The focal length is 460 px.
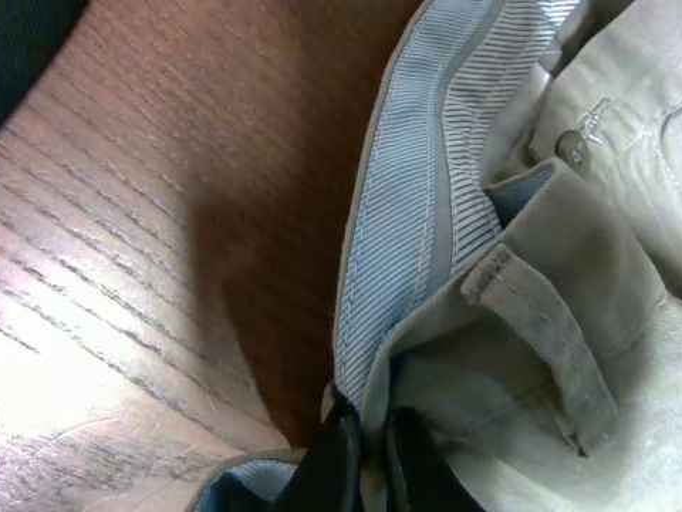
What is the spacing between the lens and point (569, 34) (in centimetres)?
15.0

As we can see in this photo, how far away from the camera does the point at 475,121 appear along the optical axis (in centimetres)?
14.3

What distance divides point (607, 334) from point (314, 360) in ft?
0.336

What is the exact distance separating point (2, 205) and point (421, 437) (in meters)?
0.114

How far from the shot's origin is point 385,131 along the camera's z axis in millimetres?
125

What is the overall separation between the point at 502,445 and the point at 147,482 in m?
0.112

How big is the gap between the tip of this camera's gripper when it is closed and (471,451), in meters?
0.073

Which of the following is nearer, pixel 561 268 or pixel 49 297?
pixel 49 297

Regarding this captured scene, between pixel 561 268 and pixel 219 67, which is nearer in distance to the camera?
pixel 219 67

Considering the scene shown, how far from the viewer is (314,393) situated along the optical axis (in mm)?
149

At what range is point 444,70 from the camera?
134 millimetres

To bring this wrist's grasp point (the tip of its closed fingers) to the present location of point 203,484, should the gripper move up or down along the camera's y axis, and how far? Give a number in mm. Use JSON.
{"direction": "down", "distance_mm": 34}

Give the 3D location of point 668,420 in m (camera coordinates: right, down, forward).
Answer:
(0.125, 0.063, 0.166)

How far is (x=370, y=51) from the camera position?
0.135 metres

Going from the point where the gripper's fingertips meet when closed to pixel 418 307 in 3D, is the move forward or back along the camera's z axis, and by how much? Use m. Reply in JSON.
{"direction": "forward", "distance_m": 0.028}

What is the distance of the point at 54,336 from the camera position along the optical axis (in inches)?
5.00

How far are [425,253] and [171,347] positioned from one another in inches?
3.03

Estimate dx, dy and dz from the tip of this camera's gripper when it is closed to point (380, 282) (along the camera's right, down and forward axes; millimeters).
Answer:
(4, -27, 22)

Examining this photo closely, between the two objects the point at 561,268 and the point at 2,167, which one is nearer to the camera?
the point at 2,167

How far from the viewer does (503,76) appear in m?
0.143

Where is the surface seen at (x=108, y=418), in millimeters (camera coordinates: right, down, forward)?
(-65, 46, 134)

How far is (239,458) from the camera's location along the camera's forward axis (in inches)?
5.54

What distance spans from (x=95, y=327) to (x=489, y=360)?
116 mm

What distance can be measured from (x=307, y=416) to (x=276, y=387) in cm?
1.5

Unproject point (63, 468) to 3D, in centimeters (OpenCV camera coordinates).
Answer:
(-7.8, 6.0, 13.4)
